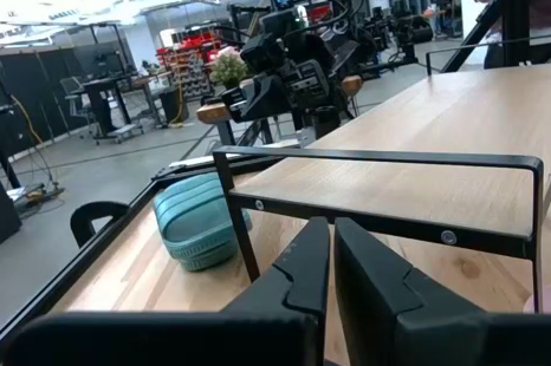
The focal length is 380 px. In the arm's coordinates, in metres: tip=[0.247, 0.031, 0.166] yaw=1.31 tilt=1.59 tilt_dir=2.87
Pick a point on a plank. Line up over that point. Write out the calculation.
Plank: at (505, 110)
Where the gripper would land: below the image
Error right in the image: about 0.175 m
Error up in the image: about 0.257 m
Image right, in the arm's axes = (cos(yaw), sin(yaw)) = (cos(1.31), sin(1.31)) = (0.258, 0.966)
Image up, in the arm's axes = (-sin(yaw), cos(yaw)) = (-0.966, 0.258)
Move = error right * image right + error up * image up = 0.175 * (0.258, 0.966) + 0.257 * (-0.966, 0.258) = (-0.203, 0.235) m
New position = tip + move = (0.247, 0.031) + (-0.203, 0.235) = (0.044, 0.266) m
Distance to move = sqrt((-0.203)^2 + 0.235^2) = 0.311 m
Lined up before the move (within 0.02 m)? 0.311 >= 0.02, so no
